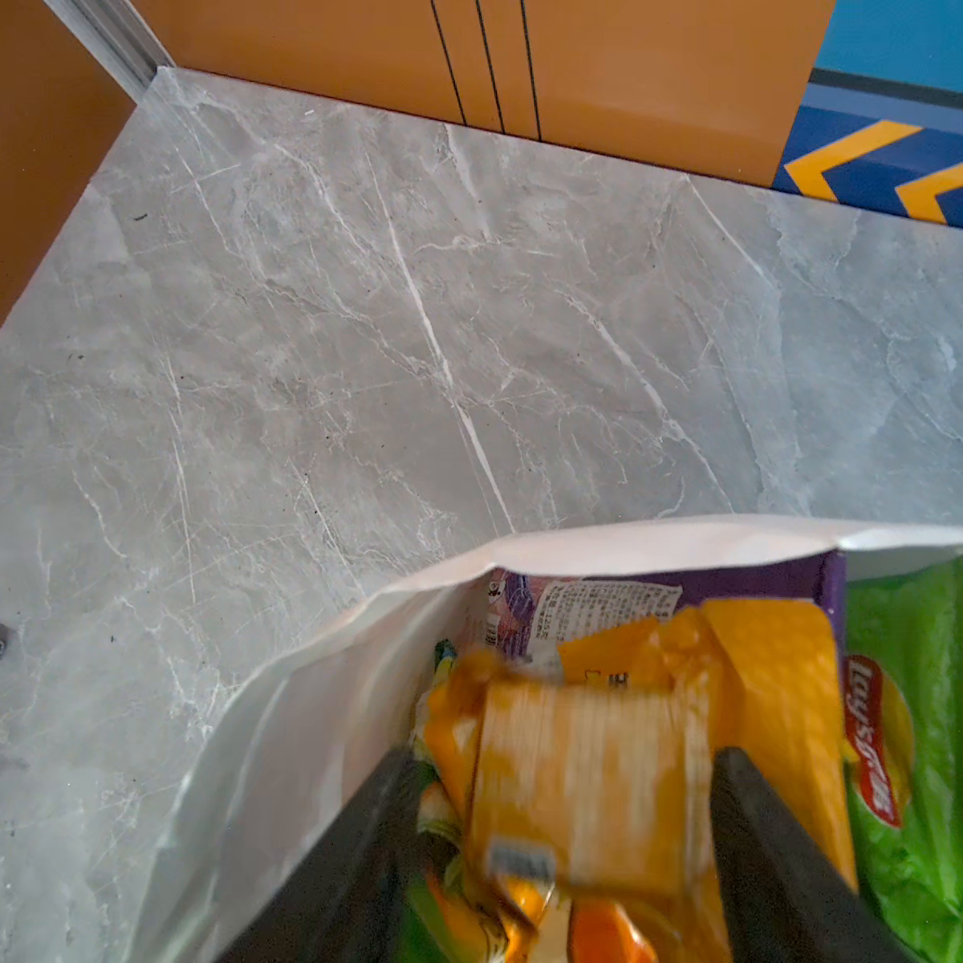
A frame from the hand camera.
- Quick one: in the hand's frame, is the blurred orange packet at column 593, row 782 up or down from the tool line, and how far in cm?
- 0.8 cm down
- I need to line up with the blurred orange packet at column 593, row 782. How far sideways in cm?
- 0.7 cm to the right
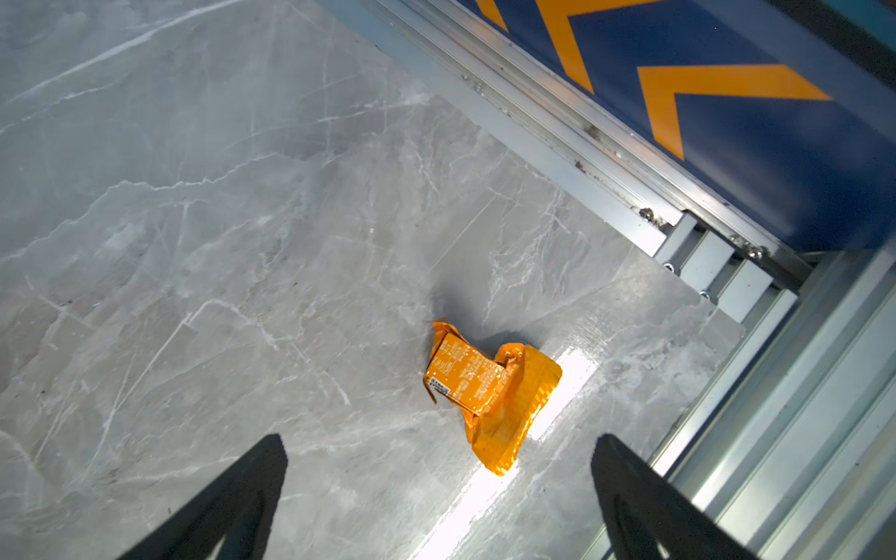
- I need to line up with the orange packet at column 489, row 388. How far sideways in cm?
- 3.2 cm to the right
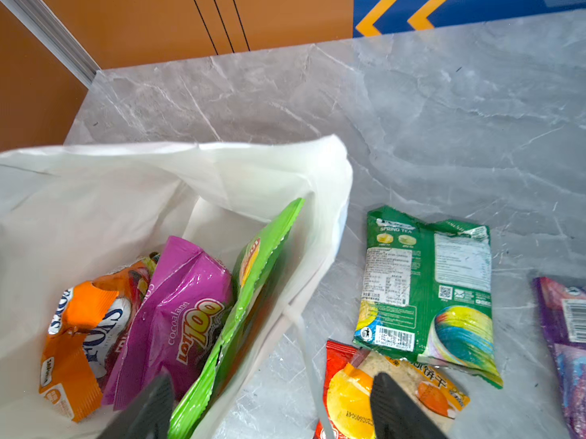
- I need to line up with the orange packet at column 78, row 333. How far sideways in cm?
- 15.0 cm to the left
